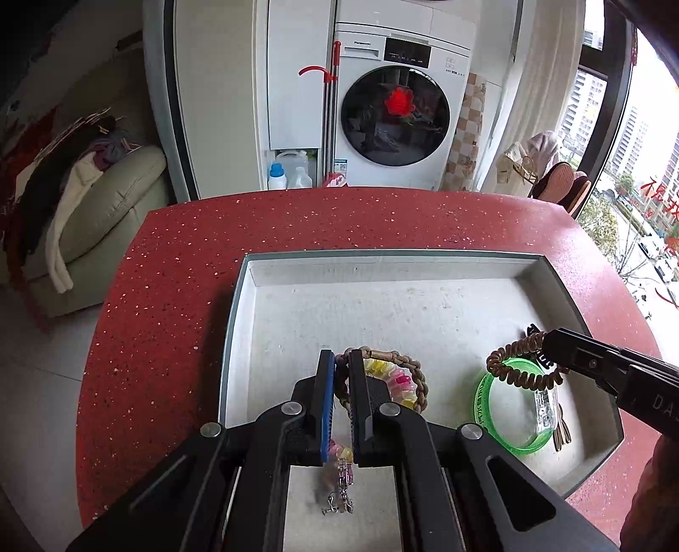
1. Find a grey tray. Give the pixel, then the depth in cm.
(424, 309), 20.4 cm
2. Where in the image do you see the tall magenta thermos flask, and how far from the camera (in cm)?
This image doesn't seem to have a tall magenta thermos flask in it.
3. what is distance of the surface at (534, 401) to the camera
Roughly 15.0 cm from the viewpoint.
